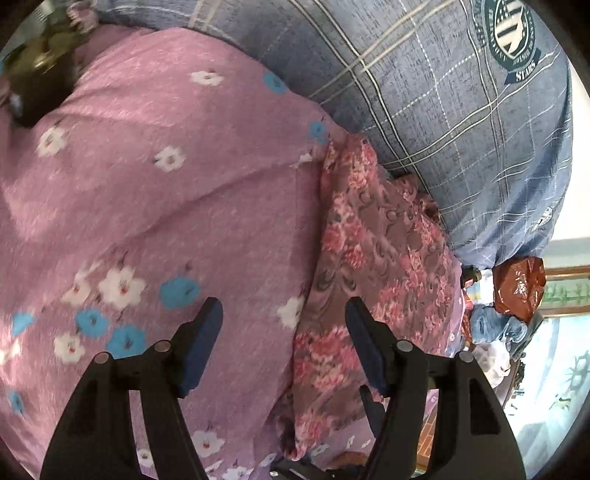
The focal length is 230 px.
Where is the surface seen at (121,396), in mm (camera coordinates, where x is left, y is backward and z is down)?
(63, -53, 57)

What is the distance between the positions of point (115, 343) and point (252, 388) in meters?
0.088

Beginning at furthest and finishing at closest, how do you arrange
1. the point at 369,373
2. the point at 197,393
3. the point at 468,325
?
the point at 468,325
the point at 197,393
the point at 369,373

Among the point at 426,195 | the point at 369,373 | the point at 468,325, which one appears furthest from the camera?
the point at 468,325

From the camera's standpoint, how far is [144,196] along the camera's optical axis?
104 millimetres

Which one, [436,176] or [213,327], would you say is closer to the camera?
[213,327]

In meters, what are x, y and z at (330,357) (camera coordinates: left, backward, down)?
(-0.032, -0.151, 0.084)

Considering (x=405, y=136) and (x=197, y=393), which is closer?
(x=197, y=393)

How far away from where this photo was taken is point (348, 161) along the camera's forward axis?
174 millimetres

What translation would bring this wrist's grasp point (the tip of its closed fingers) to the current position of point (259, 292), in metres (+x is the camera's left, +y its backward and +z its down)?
(0.017, -0.004, -0.005)

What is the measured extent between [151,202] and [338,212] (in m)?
0.127

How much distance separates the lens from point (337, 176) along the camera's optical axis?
173mm

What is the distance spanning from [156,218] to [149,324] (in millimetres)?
56

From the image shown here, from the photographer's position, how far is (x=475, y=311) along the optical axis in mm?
532

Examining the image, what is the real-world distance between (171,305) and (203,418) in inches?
2.97

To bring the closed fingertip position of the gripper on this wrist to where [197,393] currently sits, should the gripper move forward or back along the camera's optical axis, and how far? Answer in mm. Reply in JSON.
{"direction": "back", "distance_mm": 27}

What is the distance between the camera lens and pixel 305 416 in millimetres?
132

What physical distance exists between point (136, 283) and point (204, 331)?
0.047m

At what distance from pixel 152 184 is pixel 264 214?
7.3 centimetres

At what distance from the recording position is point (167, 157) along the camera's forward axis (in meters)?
0.112

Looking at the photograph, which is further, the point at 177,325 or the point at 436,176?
the point at 436,176

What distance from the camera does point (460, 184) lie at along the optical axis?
0.265 meters

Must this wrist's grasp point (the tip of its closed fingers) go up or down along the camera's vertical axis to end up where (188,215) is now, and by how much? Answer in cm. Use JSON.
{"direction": "up", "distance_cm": 5.0}

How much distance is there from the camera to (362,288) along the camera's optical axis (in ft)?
0.592

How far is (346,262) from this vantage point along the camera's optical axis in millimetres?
171

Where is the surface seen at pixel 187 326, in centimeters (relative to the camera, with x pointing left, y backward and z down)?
(4.2, -8.4, 3.5)

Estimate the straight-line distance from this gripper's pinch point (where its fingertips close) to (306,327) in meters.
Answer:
0.033
